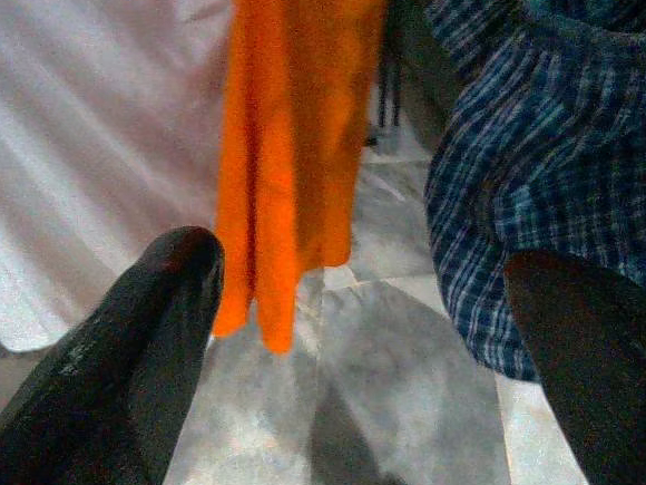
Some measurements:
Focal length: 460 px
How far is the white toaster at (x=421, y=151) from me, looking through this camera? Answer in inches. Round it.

white toaster not found

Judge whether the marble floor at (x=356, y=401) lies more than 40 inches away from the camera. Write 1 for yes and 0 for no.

0

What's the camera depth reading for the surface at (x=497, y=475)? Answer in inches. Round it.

26

